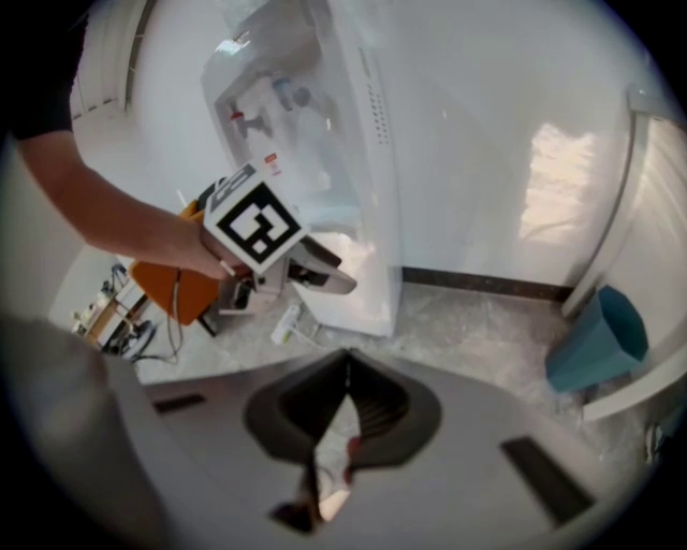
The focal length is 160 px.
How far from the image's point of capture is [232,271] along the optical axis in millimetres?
140

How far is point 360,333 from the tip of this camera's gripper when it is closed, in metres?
0.51

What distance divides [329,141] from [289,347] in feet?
2.19

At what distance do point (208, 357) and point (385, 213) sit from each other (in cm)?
99.3

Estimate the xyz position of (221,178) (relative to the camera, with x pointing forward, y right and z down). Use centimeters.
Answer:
(70.5, -72.0, -52.6)

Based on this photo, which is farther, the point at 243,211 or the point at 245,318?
the point at 245,318

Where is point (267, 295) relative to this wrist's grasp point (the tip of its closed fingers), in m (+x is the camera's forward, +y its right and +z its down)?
(0.064, -0.084, -0.025)

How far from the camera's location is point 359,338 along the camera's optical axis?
0.56m

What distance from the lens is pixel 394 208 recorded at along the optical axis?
1.305ft

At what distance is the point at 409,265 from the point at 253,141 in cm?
63.8

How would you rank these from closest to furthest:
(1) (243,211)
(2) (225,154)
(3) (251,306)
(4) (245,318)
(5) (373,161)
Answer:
(1) (243,211) < (3) (251,306) < (5) (373,161) < (2) (225,154) < (4) (245,318)

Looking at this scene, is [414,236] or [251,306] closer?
[251,306]

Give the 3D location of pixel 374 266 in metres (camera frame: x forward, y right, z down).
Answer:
(0.332, 0.053, -0.009)

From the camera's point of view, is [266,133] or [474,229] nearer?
[266,133]

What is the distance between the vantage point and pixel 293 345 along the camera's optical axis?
23.42 inches

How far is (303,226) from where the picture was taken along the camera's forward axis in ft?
0.45

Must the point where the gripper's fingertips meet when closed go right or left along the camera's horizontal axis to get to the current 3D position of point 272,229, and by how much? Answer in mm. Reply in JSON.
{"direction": "left", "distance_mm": 56}

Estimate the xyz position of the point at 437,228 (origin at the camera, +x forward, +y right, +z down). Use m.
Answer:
(0.487, 0.295, -0.142)

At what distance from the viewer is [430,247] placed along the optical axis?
1.788ft

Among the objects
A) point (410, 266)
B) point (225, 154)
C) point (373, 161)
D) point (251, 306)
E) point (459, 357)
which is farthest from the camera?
point (410, 266)

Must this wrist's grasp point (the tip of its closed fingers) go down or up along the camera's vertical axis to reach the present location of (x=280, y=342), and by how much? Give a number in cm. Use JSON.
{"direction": "down", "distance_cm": 23.8}

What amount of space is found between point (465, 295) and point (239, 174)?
29.99 inches

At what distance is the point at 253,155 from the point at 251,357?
71.9cm

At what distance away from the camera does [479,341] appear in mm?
432

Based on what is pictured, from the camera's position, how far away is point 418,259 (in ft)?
1.97

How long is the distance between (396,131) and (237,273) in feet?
1.62

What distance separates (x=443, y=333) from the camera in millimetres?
493
